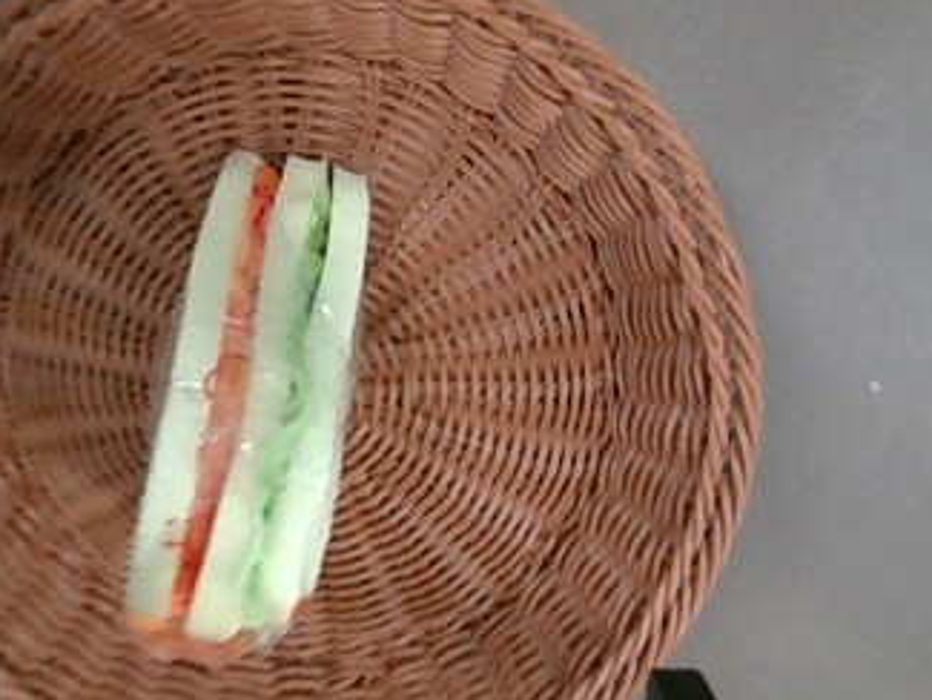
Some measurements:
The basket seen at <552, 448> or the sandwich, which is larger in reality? The basket.
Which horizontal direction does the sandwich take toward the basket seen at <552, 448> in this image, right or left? Right.
